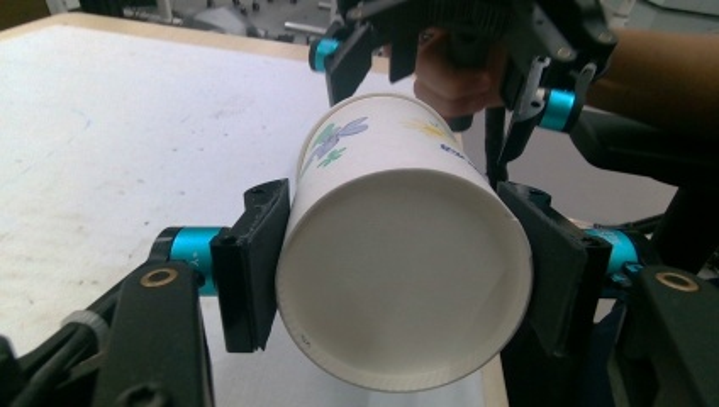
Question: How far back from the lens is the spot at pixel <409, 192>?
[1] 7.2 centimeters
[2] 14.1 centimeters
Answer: 1

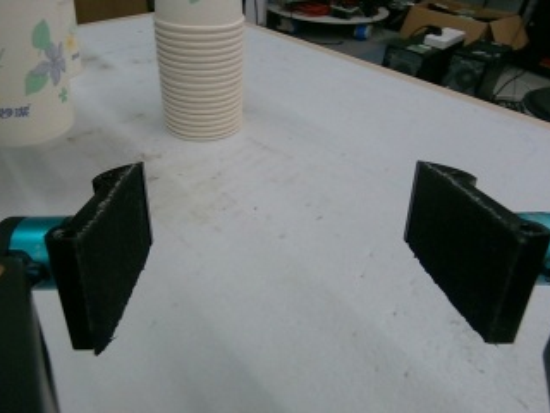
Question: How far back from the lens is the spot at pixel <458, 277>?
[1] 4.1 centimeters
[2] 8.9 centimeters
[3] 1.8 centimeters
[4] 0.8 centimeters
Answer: 2

